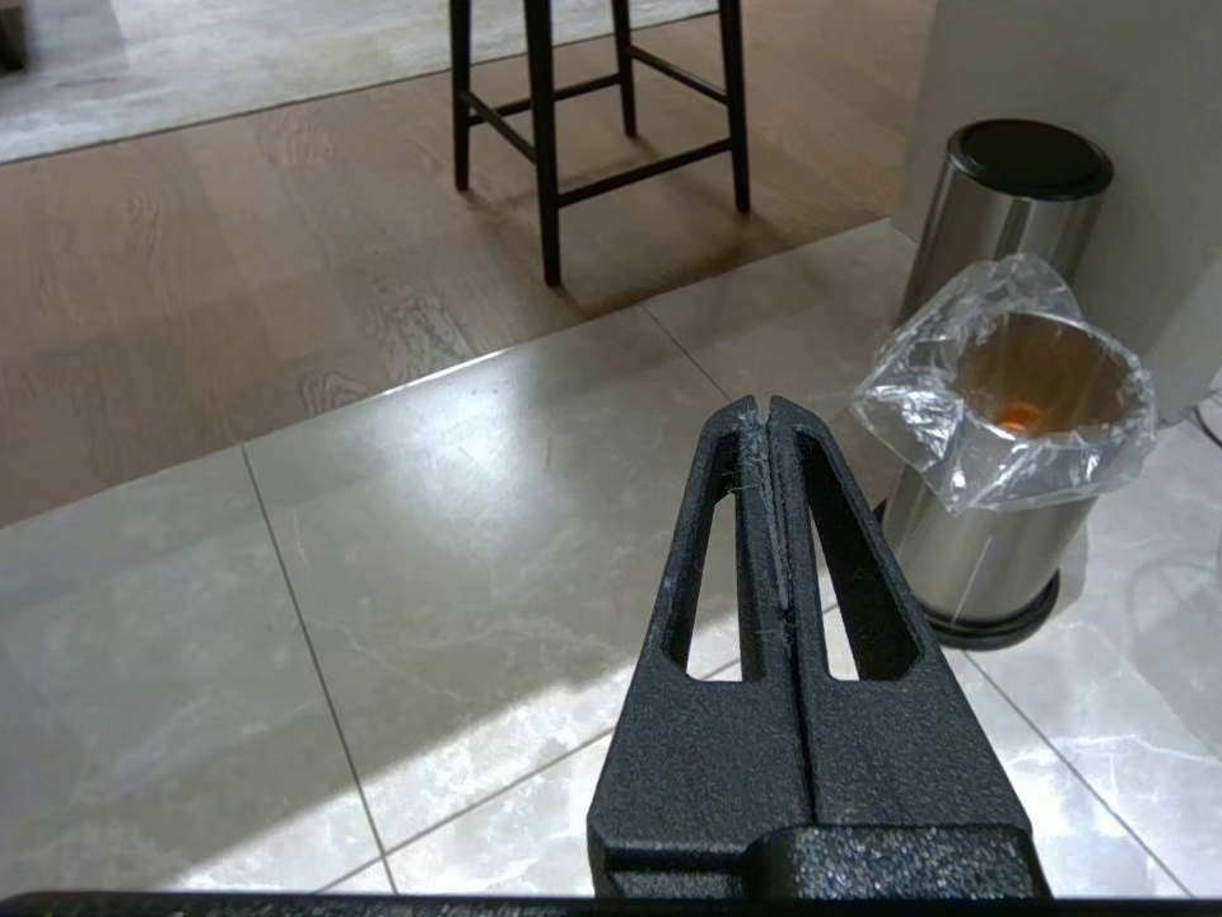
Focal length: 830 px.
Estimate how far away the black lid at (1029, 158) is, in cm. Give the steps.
Real size ~ 20.6 cm
Edges: (948, 145), (1113, 173)
Size in pixels = sqrt((1113 - 948)**2 + (173 - 145)**2) = 167 px
Depth = focal length * real size / size in pixels = 830 * 20.6 / 167 = 102.4 cm
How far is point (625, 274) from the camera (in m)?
1.442
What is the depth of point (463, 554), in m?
1.017
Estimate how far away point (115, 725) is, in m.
0.861
